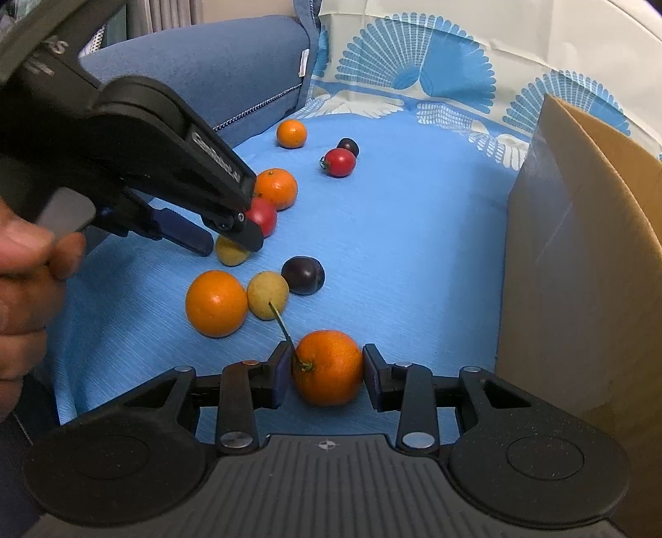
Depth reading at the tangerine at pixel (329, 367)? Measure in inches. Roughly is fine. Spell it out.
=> five inches
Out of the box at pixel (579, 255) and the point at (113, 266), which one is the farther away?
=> the point at (113, 266)
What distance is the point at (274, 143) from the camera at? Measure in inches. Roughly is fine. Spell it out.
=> fourteen inches
